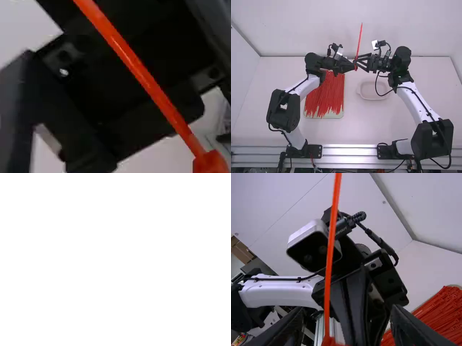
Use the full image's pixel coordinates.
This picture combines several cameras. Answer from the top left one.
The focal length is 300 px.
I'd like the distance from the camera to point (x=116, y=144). The depth is 0.153 metres.
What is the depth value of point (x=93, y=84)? Close to 0.155 metres.
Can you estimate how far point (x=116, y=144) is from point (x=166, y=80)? Roughly 0.041 metres in a straight line.
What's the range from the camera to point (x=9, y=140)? It's roughly 0.099 metres from the lens.
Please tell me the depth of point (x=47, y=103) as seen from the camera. It's roughly 0.134 metres from the lens.
